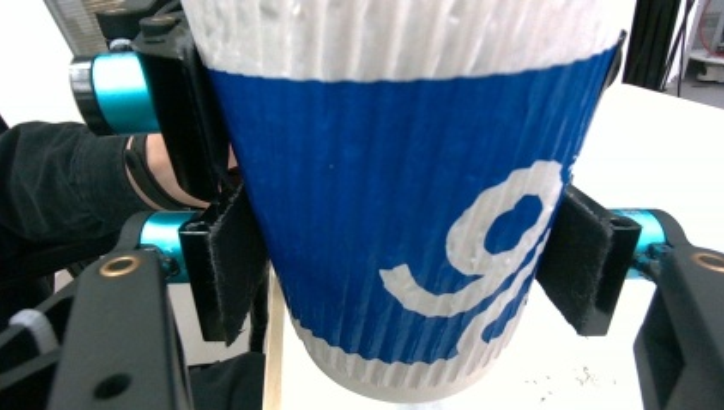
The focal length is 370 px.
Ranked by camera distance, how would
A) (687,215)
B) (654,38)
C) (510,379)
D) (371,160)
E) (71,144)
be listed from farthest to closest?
1. (654,38)
2. (687,215)
3. (71,144)
4. (510,379)
5. (371,160)

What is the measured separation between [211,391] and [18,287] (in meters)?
0.194

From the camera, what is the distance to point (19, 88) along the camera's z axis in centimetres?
181.6

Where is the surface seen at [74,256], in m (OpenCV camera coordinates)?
(-0.263, 0.047, 0.338)

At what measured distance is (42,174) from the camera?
0.277m

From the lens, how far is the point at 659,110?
1.569 ft

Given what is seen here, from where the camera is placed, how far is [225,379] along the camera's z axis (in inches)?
14.29

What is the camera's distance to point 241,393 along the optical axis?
337 millimetres

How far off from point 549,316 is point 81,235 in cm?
36.4

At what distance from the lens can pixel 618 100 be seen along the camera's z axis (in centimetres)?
52.6

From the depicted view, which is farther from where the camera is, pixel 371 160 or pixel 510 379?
pixel 510 379

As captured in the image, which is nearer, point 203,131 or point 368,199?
point 368,199

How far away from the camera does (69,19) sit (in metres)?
1.809

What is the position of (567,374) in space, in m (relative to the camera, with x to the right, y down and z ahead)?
(0.114, 0.095, 0.206)

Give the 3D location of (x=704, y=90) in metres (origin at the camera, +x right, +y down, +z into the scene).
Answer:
(1.917, -0.645, 2.080)

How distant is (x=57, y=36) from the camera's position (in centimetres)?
180.9

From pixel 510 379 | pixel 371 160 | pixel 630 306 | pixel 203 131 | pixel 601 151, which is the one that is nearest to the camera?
pixel 371 160

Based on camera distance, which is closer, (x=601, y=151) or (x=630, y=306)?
(x=630, y=306)

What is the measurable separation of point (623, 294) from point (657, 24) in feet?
4.315

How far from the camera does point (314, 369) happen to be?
240 mm

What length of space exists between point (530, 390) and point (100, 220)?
32.0cm

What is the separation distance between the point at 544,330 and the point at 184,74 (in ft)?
0.794

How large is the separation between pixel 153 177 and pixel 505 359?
237mm
